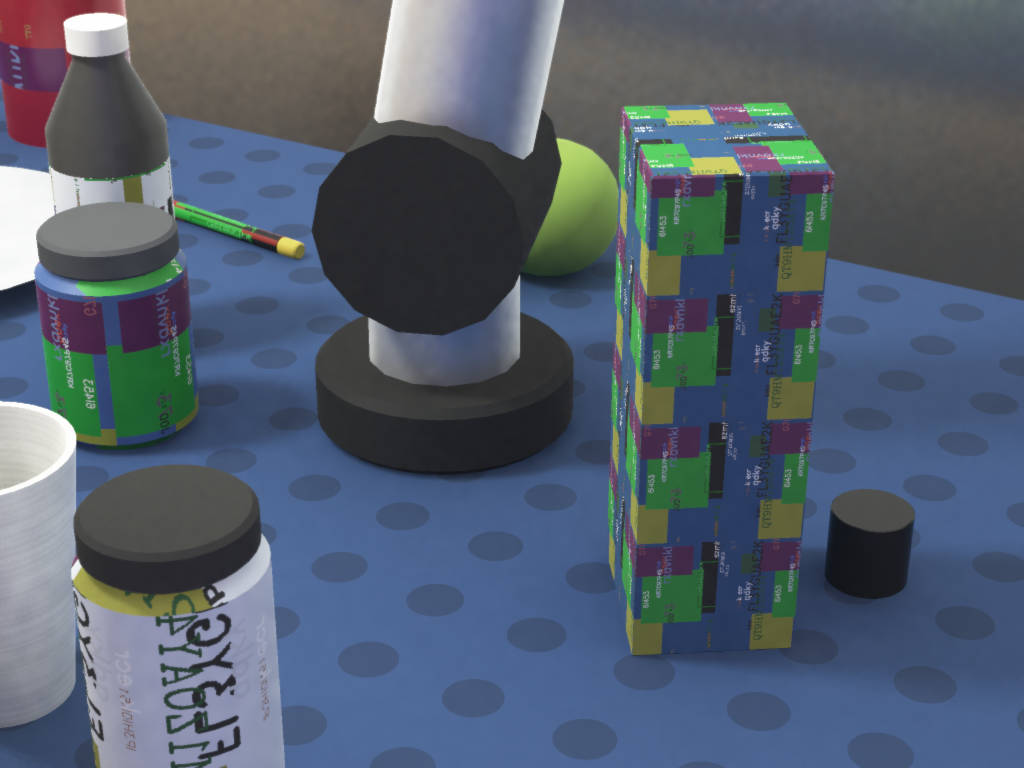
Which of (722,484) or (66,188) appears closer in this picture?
(722,484)

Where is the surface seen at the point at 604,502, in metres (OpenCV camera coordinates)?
(0.042, 0.054, 0.824)

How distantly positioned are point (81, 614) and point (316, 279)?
49.3cm

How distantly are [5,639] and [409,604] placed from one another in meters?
0.169

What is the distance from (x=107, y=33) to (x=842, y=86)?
25.22 inches

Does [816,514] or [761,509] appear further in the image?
[816,514]

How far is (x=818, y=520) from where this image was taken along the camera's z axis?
0.811m

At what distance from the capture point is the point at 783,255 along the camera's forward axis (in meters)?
0.644

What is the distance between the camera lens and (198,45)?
1650 mm

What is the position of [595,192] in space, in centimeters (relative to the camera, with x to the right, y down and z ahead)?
(4.6, -10.6, 101.1)

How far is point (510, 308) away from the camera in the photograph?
853 mm

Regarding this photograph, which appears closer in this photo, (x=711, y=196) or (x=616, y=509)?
(x=711, y=196)

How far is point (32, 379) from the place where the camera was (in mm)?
931

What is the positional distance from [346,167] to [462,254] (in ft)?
0.207

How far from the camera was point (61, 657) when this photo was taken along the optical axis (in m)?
0.680

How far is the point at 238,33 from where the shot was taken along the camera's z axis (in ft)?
5.315

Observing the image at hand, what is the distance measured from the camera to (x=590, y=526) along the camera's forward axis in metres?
0.806

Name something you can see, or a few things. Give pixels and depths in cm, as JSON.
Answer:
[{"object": "jar", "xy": [177, 622], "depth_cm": 55.5}]
